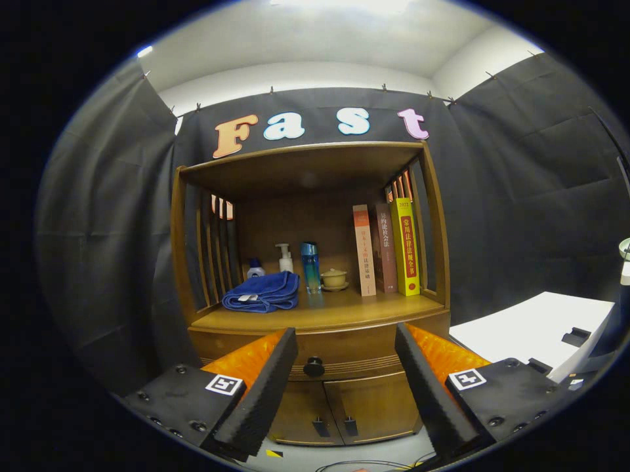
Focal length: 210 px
(1) I want to know how far pixel 304,340 is from the camera. Answer in centimetres.
Solution: 36.9
(2) Checking: how far is pixel 193,181 from the wooden cabinet near 322,328, in centimetres?
Solution: 51.7
(3) Check if the dark round knob near 313,367 is closer to camera than the small lidded pot near 333,278.
Solution: yep
(4) i need the depth for the pump bottle near 286,259
Answer in centimetres.
Solution: 73.3
